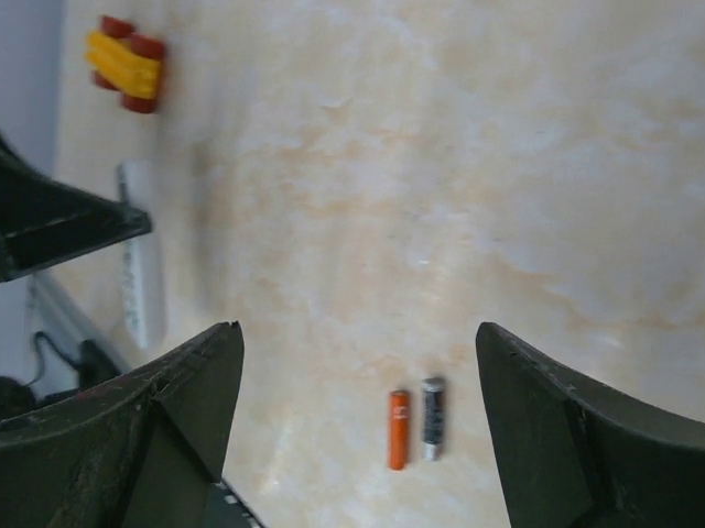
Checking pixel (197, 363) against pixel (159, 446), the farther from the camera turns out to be pixel (197, 363).
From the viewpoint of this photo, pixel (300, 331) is 0.318 m away.
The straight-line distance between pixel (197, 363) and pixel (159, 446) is 0.023 m.
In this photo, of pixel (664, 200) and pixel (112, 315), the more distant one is pixel (112, 315).
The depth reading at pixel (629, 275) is 0.184 m.
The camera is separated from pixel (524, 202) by 0.211 m.
